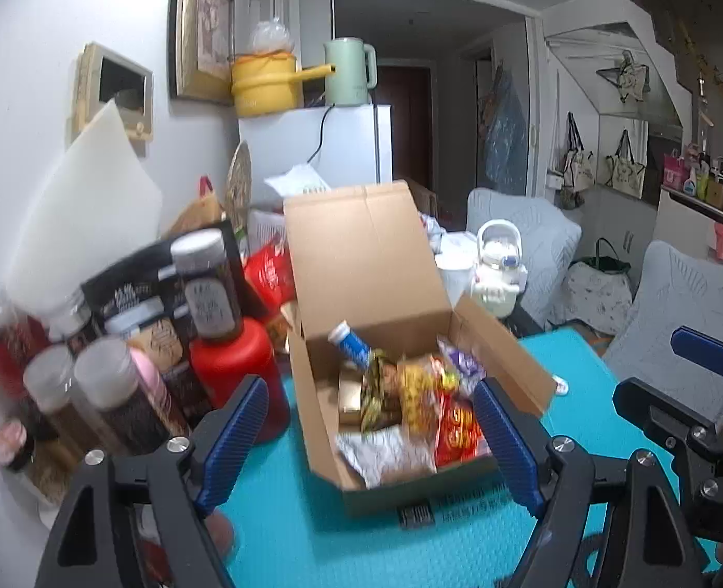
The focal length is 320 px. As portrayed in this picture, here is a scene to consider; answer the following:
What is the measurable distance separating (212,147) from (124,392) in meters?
0.906

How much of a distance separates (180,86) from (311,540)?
870mm

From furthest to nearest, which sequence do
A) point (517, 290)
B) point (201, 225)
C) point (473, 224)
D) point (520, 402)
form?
point (473, 224) → point (517, 290) → point (201, 225) → point (520, 402)

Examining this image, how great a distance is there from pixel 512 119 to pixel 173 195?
208.7cm

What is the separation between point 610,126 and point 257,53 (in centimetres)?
234.3

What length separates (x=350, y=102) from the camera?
35.29 inches

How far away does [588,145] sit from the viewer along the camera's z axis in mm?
1626

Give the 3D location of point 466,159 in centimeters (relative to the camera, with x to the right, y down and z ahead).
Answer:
(108.9, -140.0, 298.8)

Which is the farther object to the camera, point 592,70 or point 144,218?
point 592,70

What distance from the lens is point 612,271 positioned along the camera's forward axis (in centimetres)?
150.6

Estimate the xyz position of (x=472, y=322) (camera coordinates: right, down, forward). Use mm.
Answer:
(159, 41, 440)

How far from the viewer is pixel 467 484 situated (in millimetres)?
316

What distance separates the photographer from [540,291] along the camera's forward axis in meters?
0.671

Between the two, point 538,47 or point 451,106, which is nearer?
point 538,47

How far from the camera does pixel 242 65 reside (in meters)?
0.758

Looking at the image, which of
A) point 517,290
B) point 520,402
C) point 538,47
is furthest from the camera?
point 538,47

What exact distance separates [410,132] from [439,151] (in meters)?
0.422

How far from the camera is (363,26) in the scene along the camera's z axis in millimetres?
1924

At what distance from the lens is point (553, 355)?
0.481m

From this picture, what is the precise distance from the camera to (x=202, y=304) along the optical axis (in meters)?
0.302

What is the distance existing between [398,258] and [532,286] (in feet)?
1.327

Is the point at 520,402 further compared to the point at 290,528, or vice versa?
the point at 520,402

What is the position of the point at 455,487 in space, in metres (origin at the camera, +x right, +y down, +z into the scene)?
(0.108, 0.224, 0.310)
